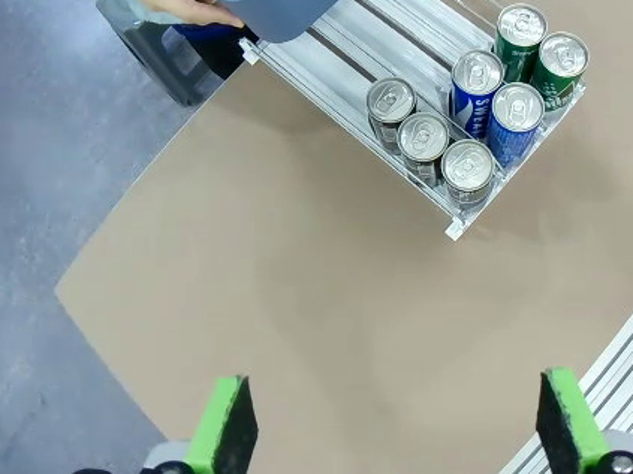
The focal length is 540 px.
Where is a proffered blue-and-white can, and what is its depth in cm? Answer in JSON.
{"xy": [479, 69], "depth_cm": 51.6}
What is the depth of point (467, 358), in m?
0.60
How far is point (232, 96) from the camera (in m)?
0.69
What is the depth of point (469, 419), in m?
0.59
